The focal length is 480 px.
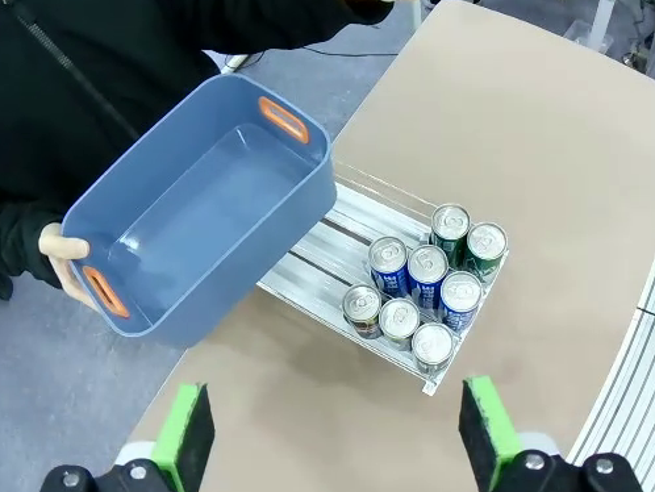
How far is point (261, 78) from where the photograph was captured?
85.86 inches

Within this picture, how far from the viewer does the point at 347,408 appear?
67.4cm

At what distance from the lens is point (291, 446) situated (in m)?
0.67

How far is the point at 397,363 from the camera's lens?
67.5cm

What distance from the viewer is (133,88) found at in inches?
24.81

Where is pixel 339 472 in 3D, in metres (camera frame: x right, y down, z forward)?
(0.017, 0.332, 0.640)

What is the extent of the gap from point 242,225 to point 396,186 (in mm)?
317

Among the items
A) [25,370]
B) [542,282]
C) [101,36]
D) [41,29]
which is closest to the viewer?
[41,29]

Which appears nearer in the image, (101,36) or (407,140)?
(101,36)

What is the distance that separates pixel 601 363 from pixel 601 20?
5.036 ft

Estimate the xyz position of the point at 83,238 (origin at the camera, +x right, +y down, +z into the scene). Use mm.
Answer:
(-304, -8, 536)

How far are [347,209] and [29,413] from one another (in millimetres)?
1826

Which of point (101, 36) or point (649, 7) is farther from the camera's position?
point (649, 7)

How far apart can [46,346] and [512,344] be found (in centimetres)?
194.5

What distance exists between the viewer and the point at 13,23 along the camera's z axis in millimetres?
470

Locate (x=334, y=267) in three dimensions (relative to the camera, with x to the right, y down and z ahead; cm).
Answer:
(1.1, 3.5, 75.3)

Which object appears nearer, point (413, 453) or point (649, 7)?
point (413, 453)

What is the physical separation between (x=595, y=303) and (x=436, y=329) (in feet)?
0.96

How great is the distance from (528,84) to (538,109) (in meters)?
0.06

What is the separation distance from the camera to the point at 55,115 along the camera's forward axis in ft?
1.86

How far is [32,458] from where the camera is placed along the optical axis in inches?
64.18

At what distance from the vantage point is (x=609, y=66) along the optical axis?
79.6 cm

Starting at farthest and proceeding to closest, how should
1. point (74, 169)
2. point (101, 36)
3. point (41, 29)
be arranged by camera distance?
point (74, 169)
point (101, 36)
point (41, 29)
